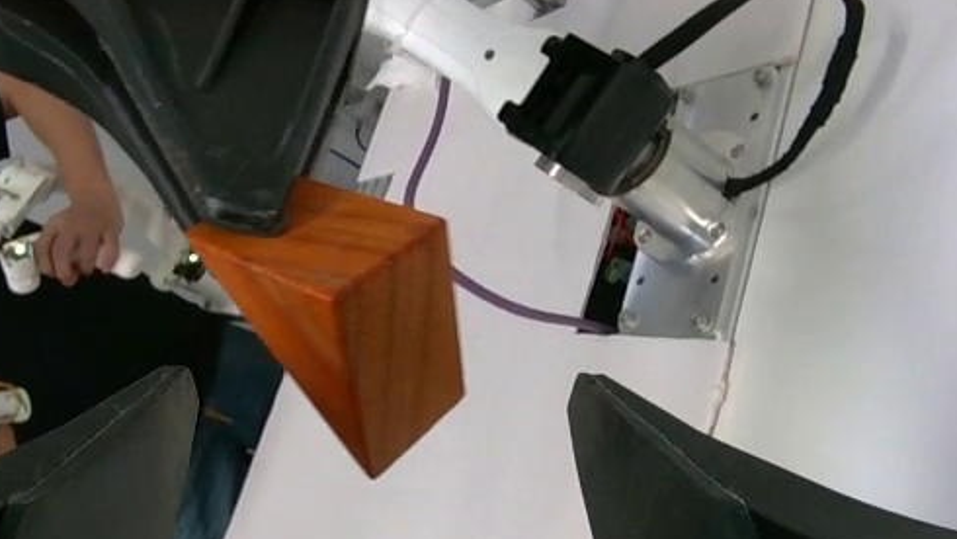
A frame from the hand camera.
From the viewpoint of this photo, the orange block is 122 mm away.
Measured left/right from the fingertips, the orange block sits 4 mm left.
